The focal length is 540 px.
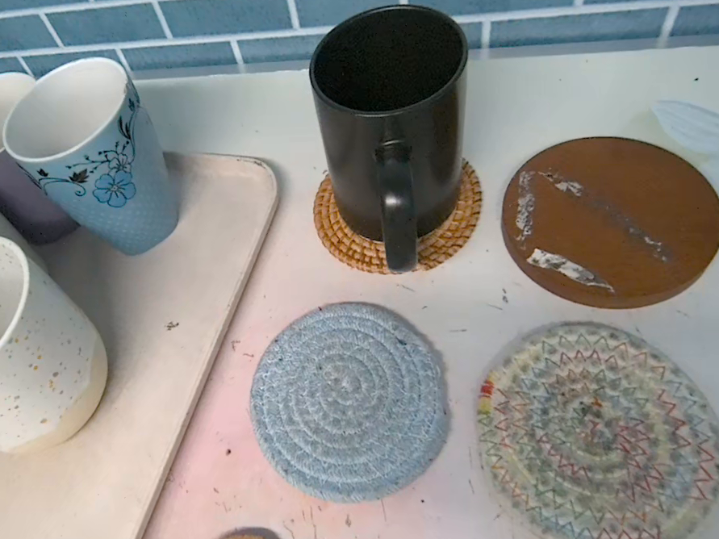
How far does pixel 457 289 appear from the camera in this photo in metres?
0.34

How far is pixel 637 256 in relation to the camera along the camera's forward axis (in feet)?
1.05

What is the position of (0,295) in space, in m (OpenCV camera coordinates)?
(-0.210, 0.015, 0.291)

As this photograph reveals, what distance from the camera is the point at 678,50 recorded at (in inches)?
16.42

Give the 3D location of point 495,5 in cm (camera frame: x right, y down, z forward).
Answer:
(10.0, -18.8, 44.9)

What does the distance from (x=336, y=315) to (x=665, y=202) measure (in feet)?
0.63

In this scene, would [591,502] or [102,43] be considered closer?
[591,502]

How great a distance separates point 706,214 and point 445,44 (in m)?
0.17

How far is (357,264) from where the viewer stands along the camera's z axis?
34.6 cm

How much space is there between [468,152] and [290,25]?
0.20m

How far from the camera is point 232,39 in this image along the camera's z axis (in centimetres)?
50.0

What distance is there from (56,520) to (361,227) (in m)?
0.24

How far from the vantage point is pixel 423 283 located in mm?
339

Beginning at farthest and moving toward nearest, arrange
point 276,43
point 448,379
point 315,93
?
point 276,43 > point 448,379 > point 315,93

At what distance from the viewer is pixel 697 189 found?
1.112ft

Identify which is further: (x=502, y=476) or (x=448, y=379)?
(x=448, y=379)

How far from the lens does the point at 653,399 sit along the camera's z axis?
28.2 cm

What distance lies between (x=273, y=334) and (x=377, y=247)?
0.08 metres

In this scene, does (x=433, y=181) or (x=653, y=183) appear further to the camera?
(x=653, y=183)

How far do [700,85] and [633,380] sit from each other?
0.21m

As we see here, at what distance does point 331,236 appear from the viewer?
1.182ft

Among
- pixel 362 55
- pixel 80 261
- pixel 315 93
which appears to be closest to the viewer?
pixel 315 93

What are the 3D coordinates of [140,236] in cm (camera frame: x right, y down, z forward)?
(-15.2, -2.0, 36.0)
